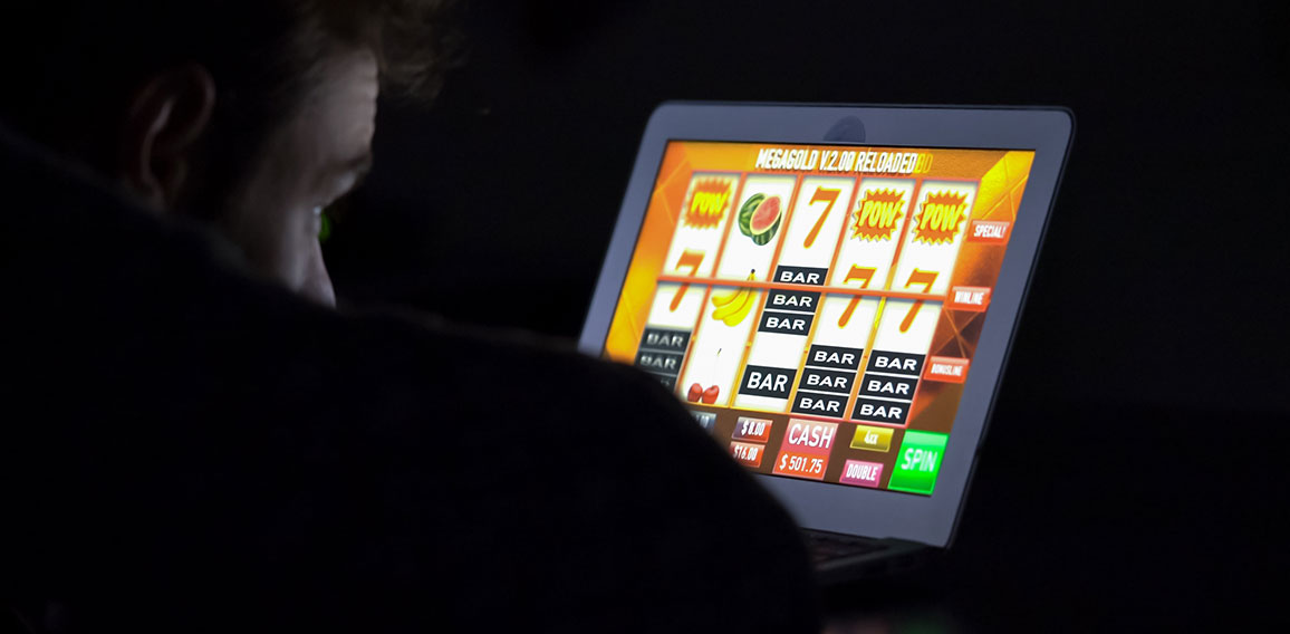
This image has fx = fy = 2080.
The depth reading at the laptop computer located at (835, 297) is 1047 mm.
